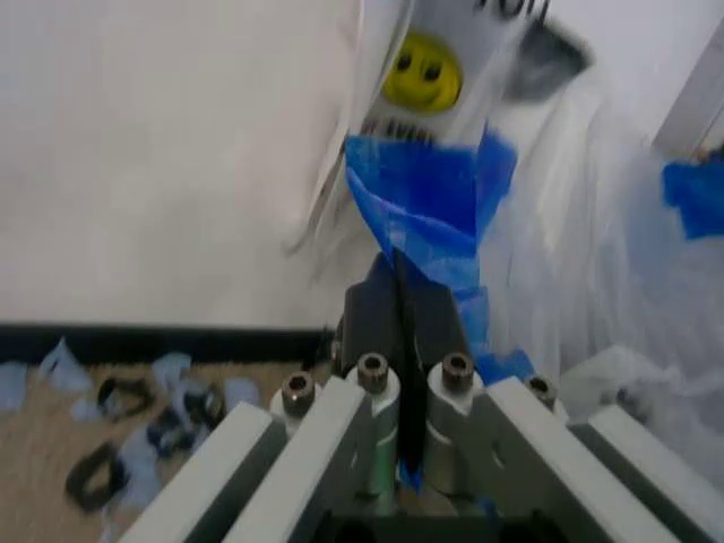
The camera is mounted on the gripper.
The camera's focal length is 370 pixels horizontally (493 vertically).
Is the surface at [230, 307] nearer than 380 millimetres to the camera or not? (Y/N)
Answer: N.
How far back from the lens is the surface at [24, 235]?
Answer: Around 400 millimetres.
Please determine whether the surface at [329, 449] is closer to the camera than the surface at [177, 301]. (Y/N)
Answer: Y.
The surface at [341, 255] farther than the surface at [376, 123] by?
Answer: Around 107 millimetres.
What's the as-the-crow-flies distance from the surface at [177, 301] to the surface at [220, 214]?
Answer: Around 117 millimetres.
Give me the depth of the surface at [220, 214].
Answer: Around 460 millimetres.
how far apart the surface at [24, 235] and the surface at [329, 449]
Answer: Around 497 millimetres.
